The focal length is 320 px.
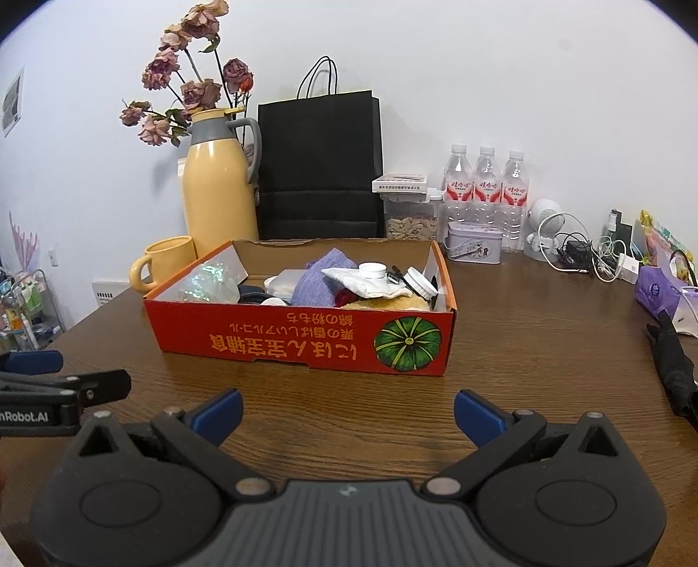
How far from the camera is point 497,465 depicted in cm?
6.2

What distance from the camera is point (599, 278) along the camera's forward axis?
0.520 m

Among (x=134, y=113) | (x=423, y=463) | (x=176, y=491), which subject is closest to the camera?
(x=176, y=491)

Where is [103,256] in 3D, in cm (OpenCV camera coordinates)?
(-97.9, -22.9, 100.0)

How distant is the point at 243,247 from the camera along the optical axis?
507mm

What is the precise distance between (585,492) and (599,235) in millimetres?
826

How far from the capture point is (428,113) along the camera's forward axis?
0.588 meters

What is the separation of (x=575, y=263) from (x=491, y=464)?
69.0 centimetres

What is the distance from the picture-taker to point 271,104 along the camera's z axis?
22.09 inches

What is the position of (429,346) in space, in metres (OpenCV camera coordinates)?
(0.070, 0.028, 0.280)

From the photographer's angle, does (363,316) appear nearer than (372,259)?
Yes

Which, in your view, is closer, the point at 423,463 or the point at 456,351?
the point at 423,463

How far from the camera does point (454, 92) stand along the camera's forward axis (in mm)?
551

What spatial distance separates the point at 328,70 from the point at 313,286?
1.815 feet

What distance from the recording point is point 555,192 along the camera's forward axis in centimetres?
59.4

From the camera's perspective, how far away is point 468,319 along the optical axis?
1.289 ft

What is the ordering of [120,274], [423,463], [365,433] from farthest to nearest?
1. [120,274]
2. [365,433]
3. [423,463]

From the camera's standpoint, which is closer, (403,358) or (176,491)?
(176,491)

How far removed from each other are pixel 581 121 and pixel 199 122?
0.804m

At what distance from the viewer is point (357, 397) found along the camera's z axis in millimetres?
279

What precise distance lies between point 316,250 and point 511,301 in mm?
304

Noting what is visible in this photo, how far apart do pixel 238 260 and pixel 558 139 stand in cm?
71.7

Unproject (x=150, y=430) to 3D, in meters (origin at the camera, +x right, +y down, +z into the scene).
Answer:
(-0.056, 0.033, 0.075)
